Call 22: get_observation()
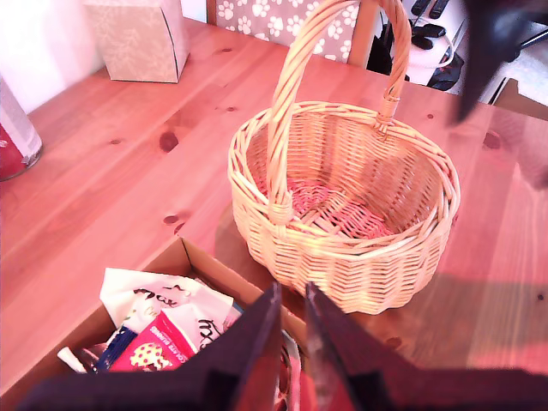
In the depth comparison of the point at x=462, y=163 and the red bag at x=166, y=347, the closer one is the red bag at x=166, y=347.
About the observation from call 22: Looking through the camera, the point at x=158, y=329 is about 0.289 meters away.
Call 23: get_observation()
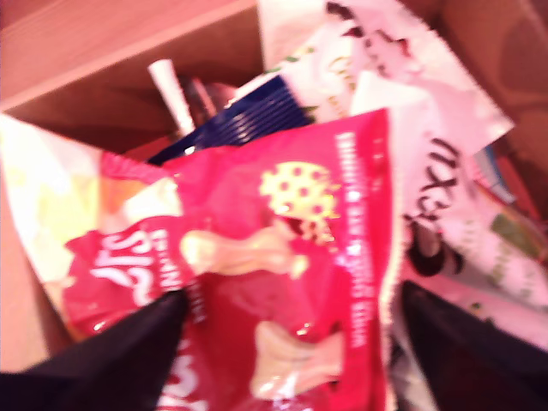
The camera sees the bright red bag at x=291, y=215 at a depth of 0.112 meters.
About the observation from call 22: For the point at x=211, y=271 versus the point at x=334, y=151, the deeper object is the point at x=334, y=151.
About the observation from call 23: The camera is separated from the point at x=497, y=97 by 0.172 meters.
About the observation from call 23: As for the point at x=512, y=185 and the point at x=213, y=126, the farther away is the point at x=512, y=185.
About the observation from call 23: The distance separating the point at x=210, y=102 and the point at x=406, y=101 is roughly 0.071 meters.
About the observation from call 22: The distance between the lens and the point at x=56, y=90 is 0.616 meters.
